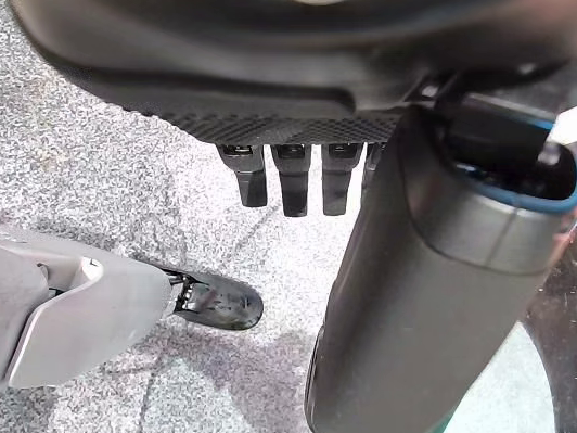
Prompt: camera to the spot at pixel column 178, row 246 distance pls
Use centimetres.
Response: 48.2 centimetres or so.

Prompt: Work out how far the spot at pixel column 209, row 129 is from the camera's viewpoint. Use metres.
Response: It's roughly 0.089 metres from the lens.

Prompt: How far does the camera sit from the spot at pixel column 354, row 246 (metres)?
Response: It's about 0.066 metres away.

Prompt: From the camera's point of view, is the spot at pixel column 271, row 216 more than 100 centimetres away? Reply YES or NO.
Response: NO

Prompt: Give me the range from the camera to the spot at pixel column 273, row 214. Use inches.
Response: The spot at pixel column 273, row 214 sits about 20.4 inches away.

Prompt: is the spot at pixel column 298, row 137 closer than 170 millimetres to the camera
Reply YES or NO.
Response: YES

